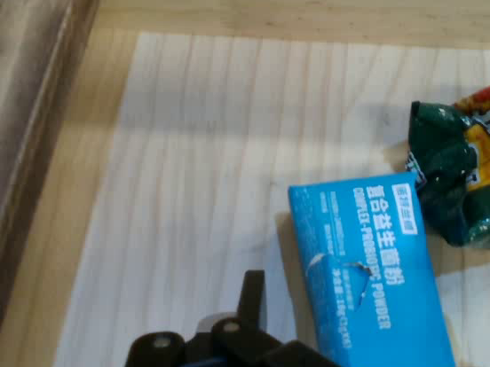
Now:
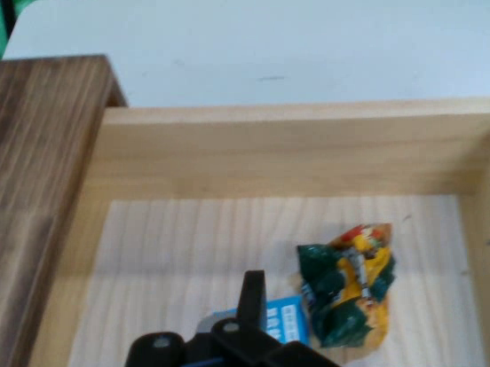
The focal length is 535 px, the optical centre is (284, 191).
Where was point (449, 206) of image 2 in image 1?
out of view
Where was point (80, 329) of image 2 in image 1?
[100, 195]
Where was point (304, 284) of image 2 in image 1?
[410, 160]
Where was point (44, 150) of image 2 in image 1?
out of view
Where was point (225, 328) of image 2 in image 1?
on the gripper
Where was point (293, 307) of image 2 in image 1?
[407, 186]
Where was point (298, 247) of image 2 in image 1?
[414, 105]
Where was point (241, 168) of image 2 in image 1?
out of view
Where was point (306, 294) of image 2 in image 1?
[412, 174]
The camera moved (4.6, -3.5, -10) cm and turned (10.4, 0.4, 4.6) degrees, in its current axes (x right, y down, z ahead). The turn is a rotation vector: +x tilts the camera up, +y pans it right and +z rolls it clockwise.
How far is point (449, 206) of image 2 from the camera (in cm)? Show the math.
Same point in image 1: out of view, so can't triangulate
Depth ≈ 39.7 cm
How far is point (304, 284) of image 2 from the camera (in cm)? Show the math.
Same point in image 1: (410, 160)
Lens distortion: small
With the camera's turn undone = (410, 160) rotated by (-10.4, -0.4, -4.6) degrees = (408, 247)
Disparity in x = 408 - 304 = 104 px
Pixels from centre = 408 - 284 = 124 px
Depth = (focal length * move right - pixels from centre * move ahead) / disparity = (535 * 4.6 - 124 * (-10)) / 104 = (2461 - (-1240)) / 104 = 3701 / 104 = 35.6 cm
